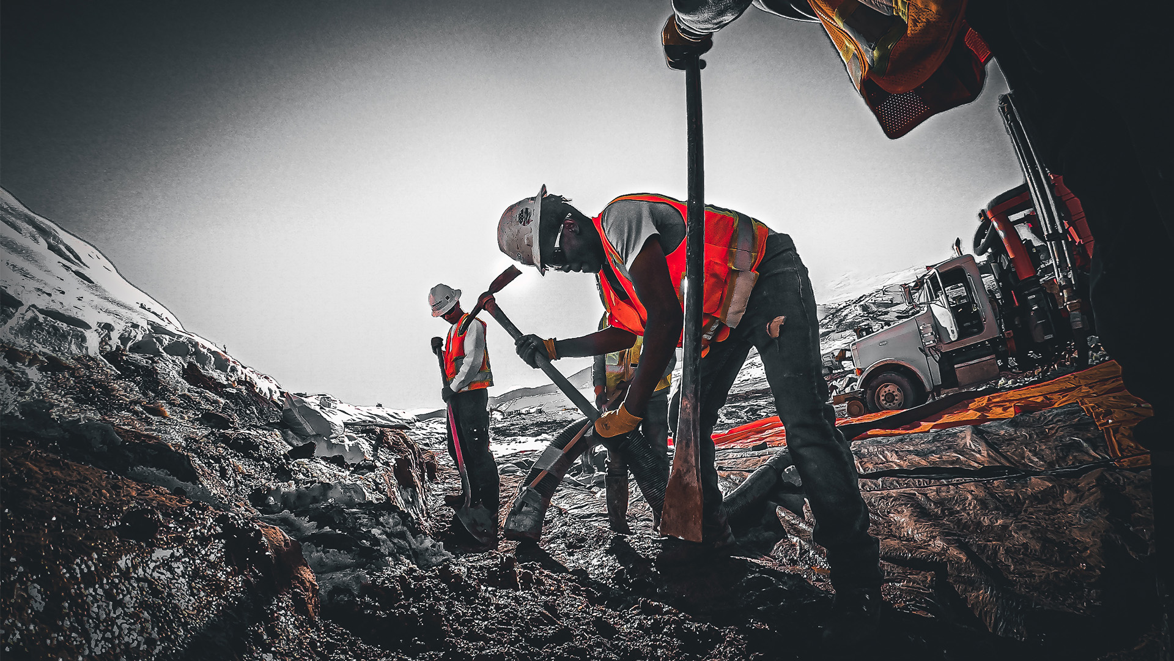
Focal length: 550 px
- physical length of the bending construction worker at [730, 330] (m): 1.60
- the white hard hat at [523, 231] / the bending construction worker at [730, 330] distance (m): 0.77
- the shovel at [690, 419] depth (m): 1.72
